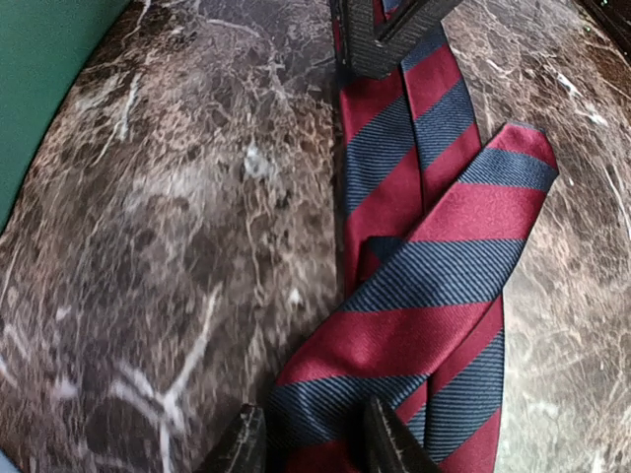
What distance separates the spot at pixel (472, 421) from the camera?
3 inches
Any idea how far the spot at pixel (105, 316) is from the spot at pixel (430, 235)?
5 inches
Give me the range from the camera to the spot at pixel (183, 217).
5 inches
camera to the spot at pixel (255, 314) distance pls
4 inches
